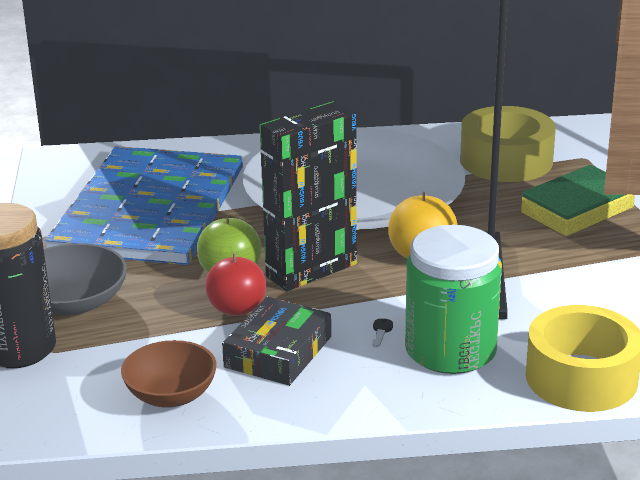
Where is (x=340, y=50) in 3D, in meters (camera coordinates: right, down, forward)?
(0.030, -0.275, 1.960)

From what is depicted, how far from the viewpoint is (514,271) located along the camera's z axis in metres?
1.425

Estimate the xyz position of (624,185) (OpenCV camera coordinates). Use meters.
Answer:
(0.301, -0.054, 1.336)

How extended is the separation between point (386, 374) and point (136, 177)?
0.473m

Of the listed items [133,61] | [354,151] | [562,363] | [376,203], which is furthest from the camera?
[133,61]

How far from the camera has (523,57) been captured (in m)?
1.995

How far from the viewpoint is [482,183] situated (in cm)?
159.9

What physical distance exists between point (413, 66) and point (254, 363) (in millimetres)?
836

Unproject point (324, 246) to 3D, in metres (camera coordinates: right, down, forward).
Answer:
(0.005, 0.007, 1.402)

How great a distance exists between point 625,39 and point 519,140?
1.103 feet

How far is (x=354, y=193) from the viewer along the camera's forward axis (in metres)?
1.397

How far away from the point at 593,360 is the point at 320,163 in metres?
0.340

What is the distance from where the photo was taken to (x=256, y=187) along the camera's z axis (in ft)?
5.129

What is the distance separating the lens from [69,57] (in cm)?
192.4

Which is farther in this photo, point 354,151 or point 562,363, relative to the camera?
point 354,151

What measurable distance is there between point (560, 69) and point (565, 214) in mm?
589

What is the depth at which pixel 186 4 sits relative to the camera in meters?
1.903

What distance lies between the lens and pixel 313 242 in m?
1.390

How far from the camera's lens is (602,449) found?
7.057 feet

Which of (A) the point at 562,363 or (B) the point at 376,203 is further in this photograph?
(B) the point at 376,203

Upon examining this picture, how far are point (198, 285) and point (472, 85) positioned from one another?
74.8 centimetres

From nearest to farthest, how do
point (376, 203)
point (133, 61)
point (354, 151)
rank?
point (354, 151), point (376, 203), point (133, 61)
